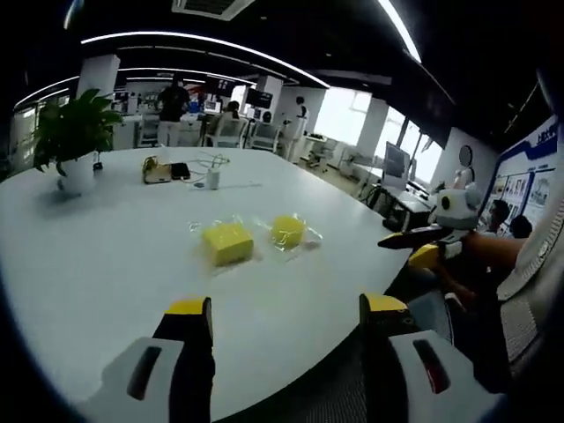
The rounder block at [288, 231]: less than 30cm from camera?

no

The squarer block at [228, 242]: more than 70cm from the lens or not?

no

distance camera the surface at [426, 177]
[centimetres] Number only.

350.1

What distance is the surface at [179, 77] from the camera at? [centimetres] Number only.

189.8

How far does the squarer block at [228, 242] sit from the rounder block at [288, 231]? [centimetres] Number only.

15.3

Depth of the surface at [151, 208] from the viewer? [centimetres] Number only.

40.4

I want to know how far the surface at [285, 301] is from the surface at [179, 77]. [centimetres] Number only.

309.3

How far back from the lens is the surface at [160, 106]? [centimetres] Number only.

201.4

